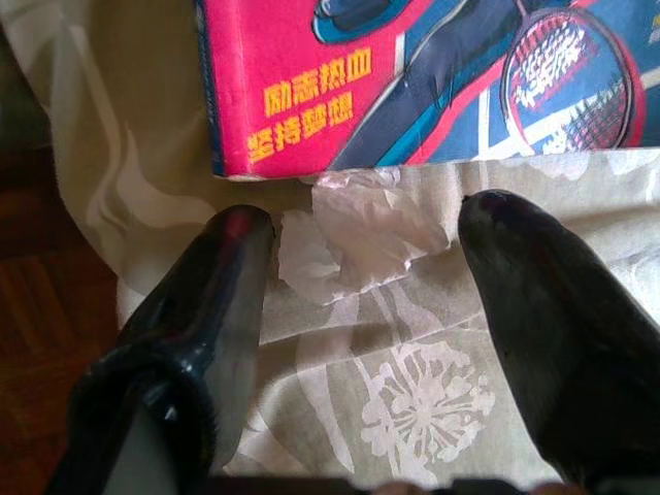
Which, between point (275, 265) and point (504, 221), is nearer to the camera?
point (504, 221)

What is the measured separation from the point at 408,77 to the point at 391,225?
3.6cm

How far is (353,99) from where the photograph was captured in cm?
9.3

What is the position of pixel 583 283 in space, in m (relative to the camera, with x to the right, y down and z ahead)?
(0.040, 0.006, 0.064)

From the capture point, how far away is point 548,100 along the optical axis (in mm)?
117

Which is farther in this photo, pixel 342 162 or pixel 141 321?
pixel 342 162

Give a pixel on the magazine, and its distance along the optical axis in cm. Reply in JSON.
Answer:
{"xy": [413, 73], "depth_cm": 9.9}

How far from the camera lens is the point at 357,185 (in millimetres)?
104

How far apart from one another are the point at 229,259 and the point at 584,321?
0.057 metres

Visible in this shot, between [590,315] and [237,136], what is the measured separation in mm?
68

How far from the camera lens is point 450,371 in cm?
14.4

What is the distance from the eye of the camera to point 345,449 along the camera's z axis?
149 mm

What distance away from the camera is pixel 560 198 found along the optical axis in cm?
13.8

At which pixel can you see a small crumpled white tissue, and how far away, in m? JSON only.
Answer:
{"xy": [360, 233], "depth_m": 0.105}

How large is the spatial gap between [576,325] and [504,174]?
0.080 metres

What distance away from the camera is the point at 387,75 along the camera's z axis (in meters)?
0.097

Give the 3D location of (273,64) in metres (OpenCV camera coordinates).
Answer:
(-0.011, -0.036, 0.084)

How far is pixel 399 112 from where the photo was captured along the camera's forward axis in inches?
3.93

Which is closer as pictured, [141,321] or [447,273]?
[141,321]
